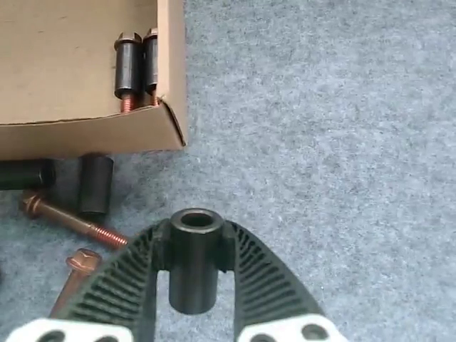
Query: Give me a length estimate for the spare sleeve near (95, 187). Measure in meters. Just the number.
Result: 0.040
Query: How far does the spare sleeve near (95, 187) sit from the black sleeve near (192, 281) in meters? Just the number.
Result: 0.105
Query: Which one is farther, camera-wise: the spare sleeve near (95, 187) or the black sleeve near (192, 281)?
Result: spare sleeve
